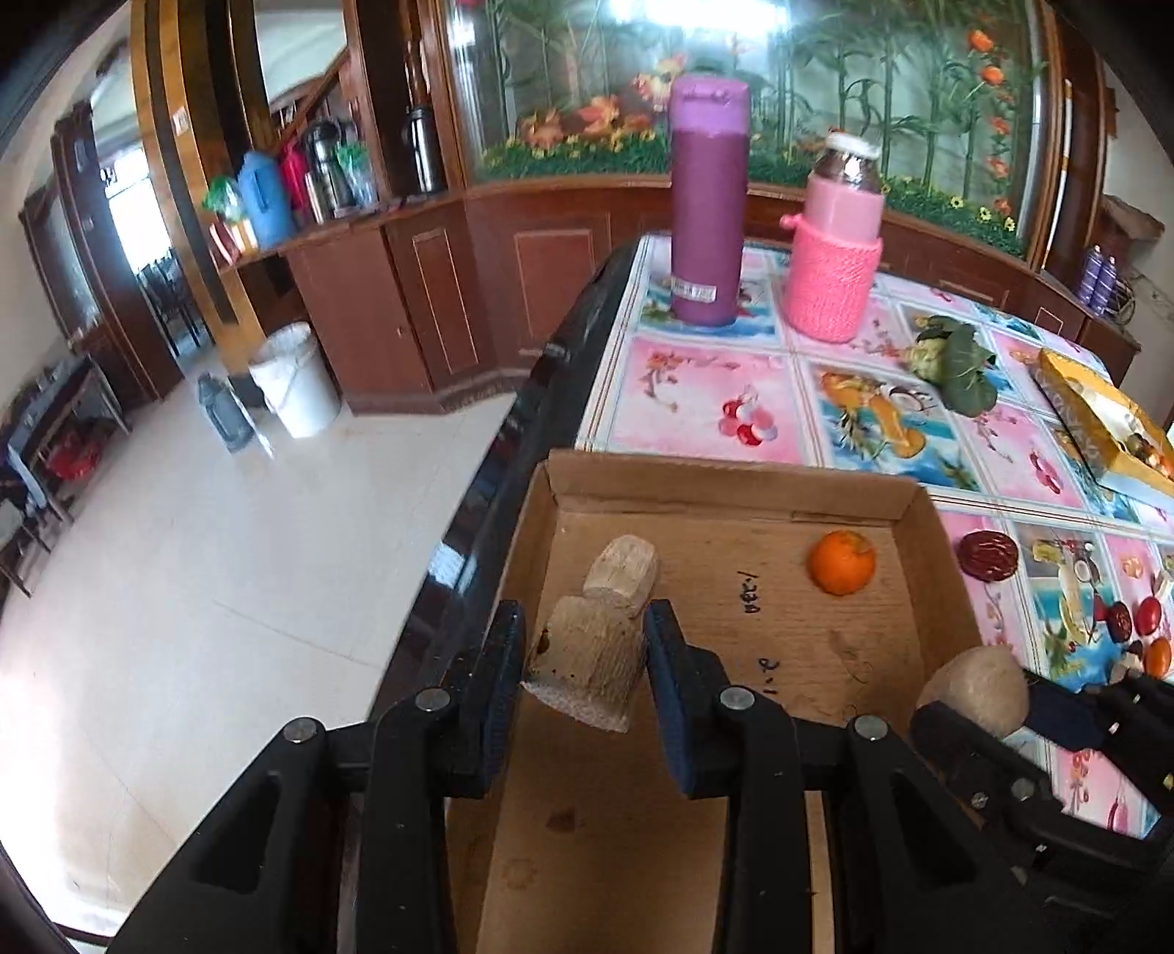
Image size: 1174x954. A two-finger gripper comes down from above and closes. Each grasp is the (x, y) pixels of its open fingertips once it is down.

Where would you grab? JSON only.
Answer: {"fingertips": [[773, 564], [892, 586]]}

